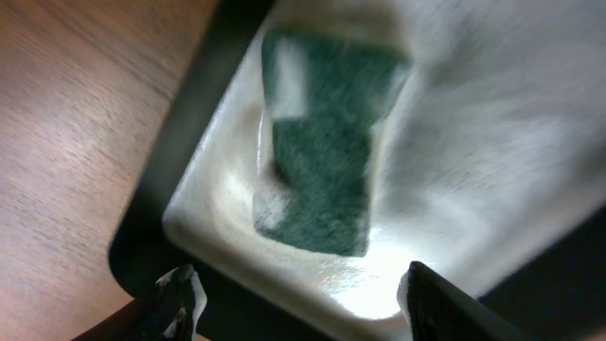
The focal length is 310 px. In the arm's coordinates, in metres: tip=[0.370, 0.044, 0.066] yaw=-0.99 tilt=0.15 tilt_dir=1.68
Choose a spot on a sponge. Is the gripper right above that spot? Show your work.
Sponge: pixel (322, 162)
Where the gripper would land: (313, 217)
Offset right in the image: about 0.003 m
Offset up in the image: about 0.024 m
Image right, in the arm's axes = (cos(yaw), sin(yaw)) = (cos(-0.99), sin(-0.99)) = (0.549, -0.836)
Image up, in the arm's axes = (-sin(yaw), cos(yaw)) = (0.836, 0.549)
Move = offset right * image right + offset up * image up = 0.003 * (0.549, -0.836) + 0.024 * (0.836, 0.549) = (0.022, 0.011) m
Goal = tip + move = (0.370, 0.044) + (0.022, 0.011) = (0.392, 0.055) m
Length of the move = sqrt(0.022^2 + 0.011^2) = 0.025 m
Lined up (within 0.02 m)? 0.025 >= 0.02, so no
